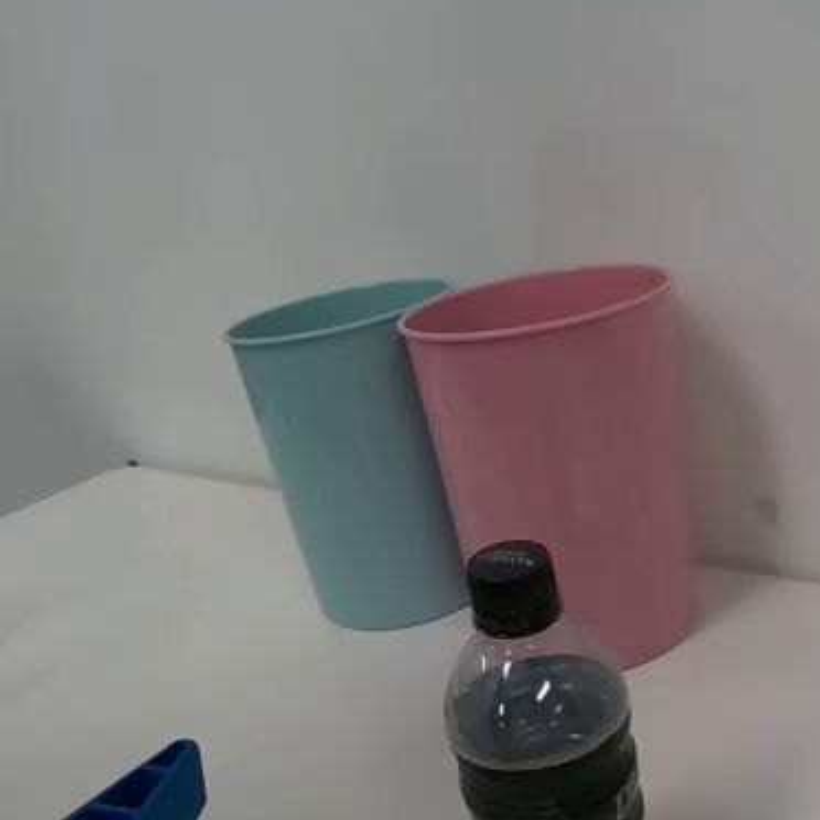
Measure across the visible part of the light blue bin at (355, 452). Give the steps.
Physical size ≈ 26.2 cm
Edge pixels: (337, 291), (356, 630)
Size in the image = √((356 - 337)² + (630 - 291)²) = 340 px
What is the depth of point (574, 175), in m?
0.56
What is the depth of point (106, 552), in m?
0.86
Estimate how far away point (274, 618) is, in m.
0.67
